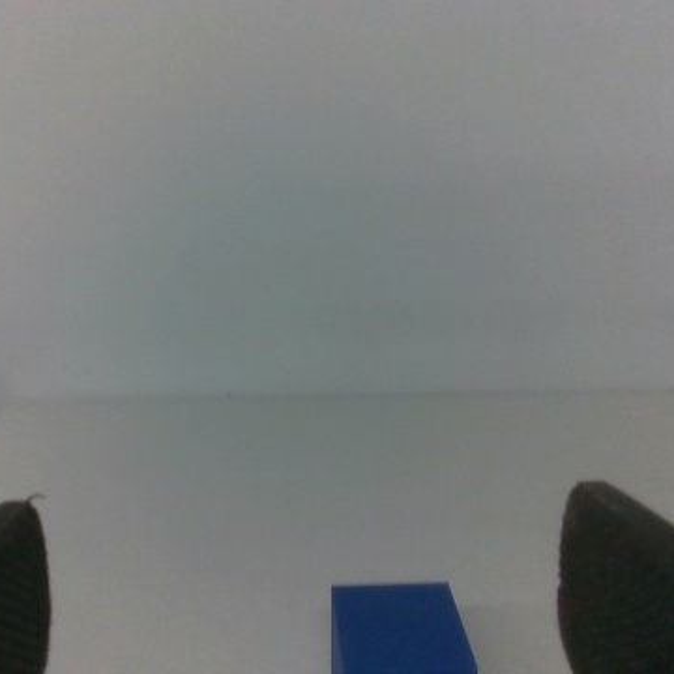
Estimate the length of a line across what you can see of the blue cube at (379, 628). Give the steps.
Physical span ≈ 5.2 cm
Opposite edges: (332, 628), (463, 628)
Apparent span = 463 - 332 = 131 px
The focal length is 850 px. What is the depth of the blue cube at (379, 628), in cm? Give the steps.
Distance = focal length · physical span / apparent span = 850 · 5.2 / 131 = 33.7 cm
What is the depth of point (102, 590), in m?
0.444
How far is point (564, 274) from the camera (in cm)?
62.0
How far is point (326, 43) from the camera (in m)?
0.561
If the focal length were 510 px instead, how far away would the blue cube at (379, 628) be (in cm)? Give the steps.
Distance = focal length · physical span / apparent span = 510 · 5.2 / 131 = 20.2 cm
